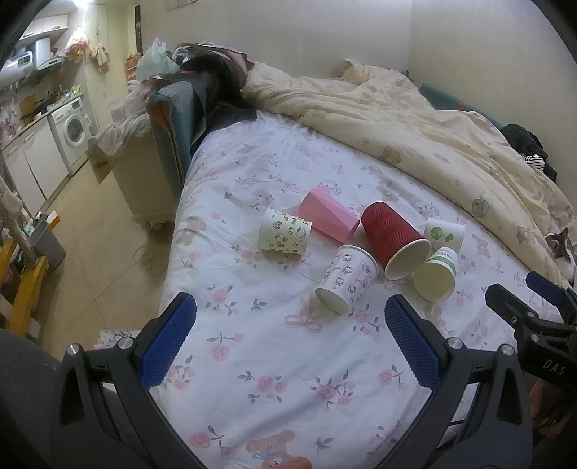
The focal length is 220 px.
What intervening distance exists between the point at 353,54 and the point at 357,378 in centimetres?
180.1

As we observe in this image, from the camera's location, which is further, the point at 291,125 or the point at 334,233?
the point at 291,125

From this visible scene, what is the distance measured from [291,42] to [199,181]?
1375 mm

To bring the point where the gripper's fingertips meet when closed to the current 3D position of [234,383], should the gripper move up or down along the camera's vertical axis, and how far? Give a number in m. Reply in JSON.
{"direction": "down", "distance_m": 0.134}

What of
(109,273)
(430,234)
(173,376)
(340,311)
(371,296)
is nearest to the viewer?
(173,376)

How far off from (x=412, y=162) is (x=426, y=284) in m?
0.361

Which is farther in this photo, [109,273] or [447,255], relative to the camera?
[109,273]

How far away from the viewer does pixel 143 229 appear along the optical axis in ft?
3.287

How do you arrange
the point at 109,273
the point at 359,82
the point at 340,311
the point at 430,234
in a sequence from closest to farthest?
1. the point at 340,311
2. the point at 430,234
3. the point at 109,273
4. the point at 359,82

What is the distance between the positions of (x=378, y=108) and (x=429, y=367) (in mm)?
983

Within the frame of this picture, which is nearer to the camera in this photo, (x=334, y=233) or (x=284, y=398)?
(x=284, y=398)

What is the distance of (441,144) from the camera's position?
1.967ft

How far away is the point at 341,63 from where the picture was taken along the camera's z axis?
123.6cm

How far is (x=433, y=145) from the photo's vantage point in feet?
1.821

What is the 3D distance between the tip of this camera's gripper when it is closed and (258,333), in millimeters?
158

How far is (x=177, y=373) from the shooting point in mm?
187

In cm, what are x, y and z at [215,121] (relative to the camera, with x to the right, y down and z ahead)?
(-27.7, -40.9, 72.3)

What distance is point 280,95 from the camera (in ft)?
2.640

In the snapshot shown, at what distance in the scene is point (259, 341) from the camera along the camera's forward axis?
9.66 inches

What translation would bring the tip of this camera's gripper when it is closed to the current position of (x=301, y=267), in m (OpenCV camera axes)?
(0.017, 0.020, 0.205)

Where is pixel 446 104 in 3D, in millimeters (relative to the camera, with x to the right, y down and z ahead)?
(993, -811, 976)

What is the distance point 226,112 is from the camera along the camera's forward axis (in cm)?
83.7

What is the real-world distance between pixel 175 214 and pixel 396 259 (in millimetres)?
904

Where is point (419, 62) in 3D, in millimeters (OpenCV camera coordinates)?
(1003, -1304, 1118)

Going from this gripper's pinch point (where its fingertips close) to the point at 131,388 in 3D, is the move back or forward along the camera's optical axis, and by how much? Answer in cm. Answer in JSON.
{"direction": "back", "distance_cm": 8.9}

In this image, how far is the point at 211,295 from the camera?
0.924ft

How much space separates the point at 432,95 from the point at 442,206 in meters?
1.233
